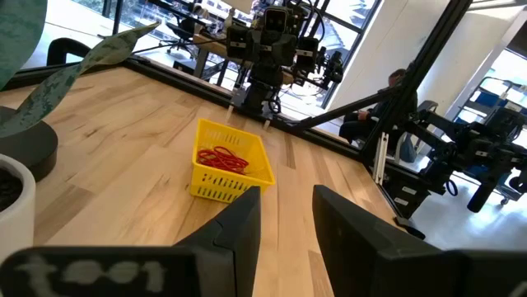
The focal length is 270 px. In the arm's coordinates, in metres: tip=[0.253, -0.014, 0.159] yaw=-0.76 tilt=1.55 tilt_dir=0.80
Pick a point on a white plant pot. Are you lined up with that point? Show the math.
White plant pot: pixel (17, 215)
Where the gripper would land if lowered vertically: below the picture
Error right in the picture ≈ -0.141 m
Error up in the picture ≈ 0.050 m
Picture right, in the arm's axes = (cos(yaw), sin(yaw)) = (cos(-0.76), sin(-0.76)) = (0.725, -0.689)
Picture up, in the arm's axes = (-sin(yaw), cos(yaw)) = (0.689, 0.725)
Move = error right × picture right + error up × picture up = -0.141 × (0.725, -0.689) + 0.050 × (0.689, 0.725) = (-0.068, 0.133) m
Goal = tip + move = (0.253, -0.014) + (-0.068, 0.133) = (0.185, 0.119) m
Distance to move = √((-0.068)² + 0.133²) = 0.149 m
Lined up (within 0.02 m)? 0.149 ≥ 0.02, so no
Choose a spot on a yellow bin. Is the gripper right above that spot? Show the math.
Yellow bin: pixel (218, 185)
Where the gripper would land if lowered vertically: below the picture
Error right in the picture ≈ -0.023 m
Error up in the picture ≈ 0.214 m
Picture right, in the arm's axes = (cos(yaw), sin(yaw)) = (cos(-0.76), sin(-0.76)) = (0.725, -0.689)
Picture up, in the arm's axes = (-sin(yaw), cos(yaw)) = (0.689, 0.725)
Move = error right × picture right + error up × picture up = -0.023 × (0.725, -0.689) + 0.214 × (0.689, 0.725) = (0.131, 0.171) m
Goal = tip + move = (0.253, -0.014) + (0.131, 0.171) = (0.384, 0.157) m
Distance to move = √(0.131² + 0.171²) = 0.215 m
Lined up (within 0.02 m)? 0.215 ≥ 0.02, so no
